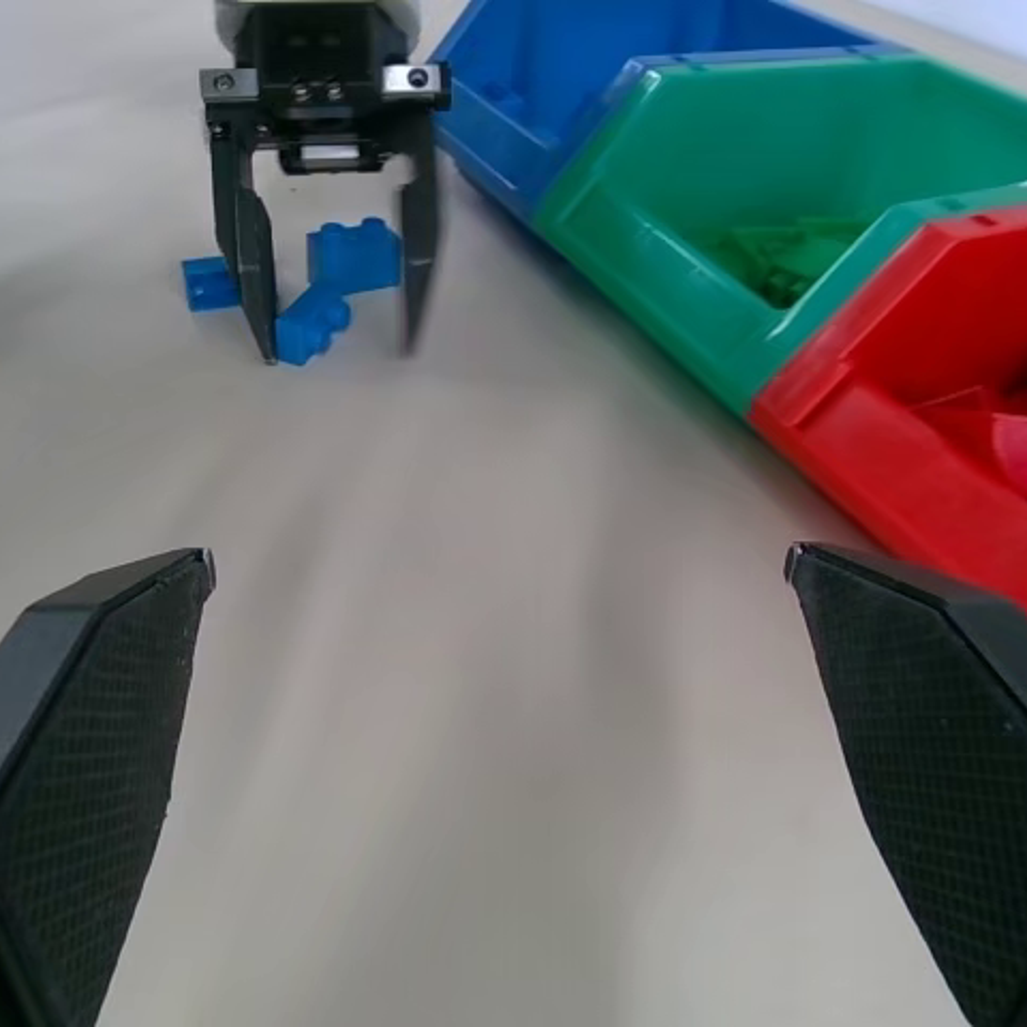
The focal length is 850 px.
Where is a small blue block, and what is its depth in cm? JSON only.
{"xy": [351, 257], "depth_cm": 29.7}
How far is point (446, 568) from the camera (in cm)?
21.5
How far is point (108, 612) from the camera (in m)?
0.074
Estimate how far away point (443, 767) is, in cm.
17.5
